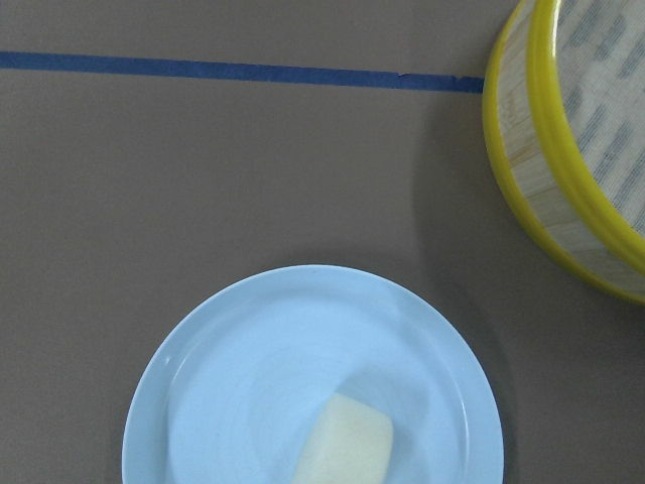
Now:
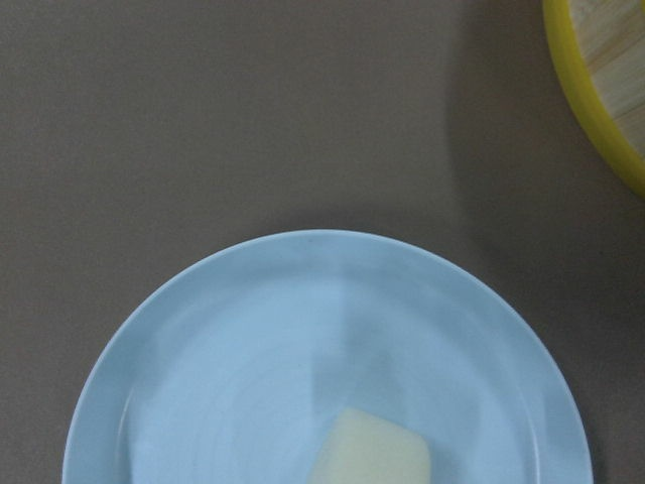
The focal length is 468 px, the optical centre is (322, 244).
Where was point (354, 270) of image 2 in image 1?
[343, 295]
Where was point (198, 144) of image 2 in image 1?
[231, 196]
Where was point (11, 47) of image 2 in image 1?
[91, 114]
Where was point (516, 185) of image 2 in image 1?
[460, 238]
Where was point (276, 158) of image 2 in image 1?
[289, 210]
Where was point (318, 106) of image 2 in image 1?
[322, 174]
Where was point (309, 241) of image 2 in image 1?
[314, 272]
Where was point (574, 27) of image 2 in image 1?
[501, 135]
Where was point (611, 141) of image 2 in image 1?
[524, 213]
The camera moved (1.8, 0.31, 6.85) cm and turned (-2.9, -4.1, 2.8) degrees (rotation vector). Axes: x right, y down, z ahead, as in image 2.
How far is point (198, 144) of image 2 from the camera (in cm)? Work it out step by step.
In image 1: (231, 196)
Lens distortion: small
Without the rotation = (231, 196) rotated by (2.9, 4.1, -2.8) degrees = (262, 176)
Disparity in x = 262 - 198 = 64 px
Pixels from centre = 262 - 322 = -60 px
Depth = (focal length * move right - pixels from centre * move ahead) / disparity = (468 * 1.8 - (-60) * 6.85) / 64 = (842.4 - (-411)) / 64 = 1253.4 / 64 = 19.6 cm
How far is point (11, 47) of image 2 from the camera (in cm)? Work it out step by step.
In image 1: (91, 114)
Lens distortion: small
Without the rotation = (91, 114) rotated by (2.9, 4.1, -2.8) degrees = (122, 103)
Disparity in x = 122 - 11 = 111 px
Pixels from centre = 122 - 322 = -200 px
Depth = (focal length * move right - pixels from centre * move ahead) / disparity = (468 * 1.8 - (-200) * 6.85) / 111 = (842.4 - (-1370)) / 111 = 2212.4 / 111 = 19.9 cm
